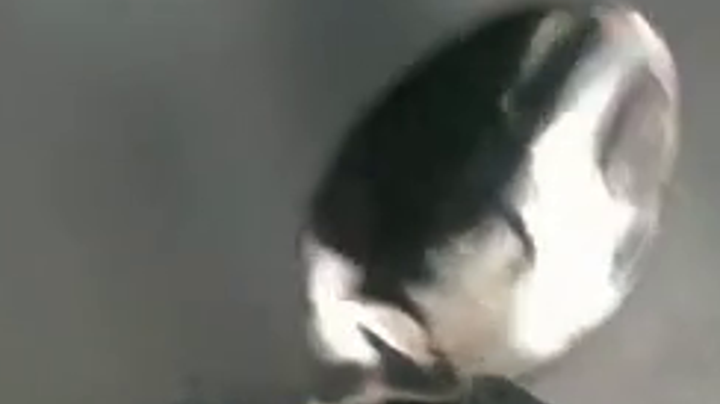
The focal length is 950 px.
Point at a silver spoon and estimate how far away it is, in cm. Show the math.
Position in the image: (485, 204)
Opposite edges: (313, 209), (626, 294)
Apparent size = sqrt((626 - 313)^2 + (294 - 209)^2) = 324 px
Real size: about 4.3 cm
Depth = focal length * real size / apparent size = 950 * 4.3 / 324 = 12.6 cm
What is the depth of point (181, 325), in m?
0.132
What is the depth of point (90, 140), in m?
0.139
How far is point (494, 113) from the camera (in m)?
0.130
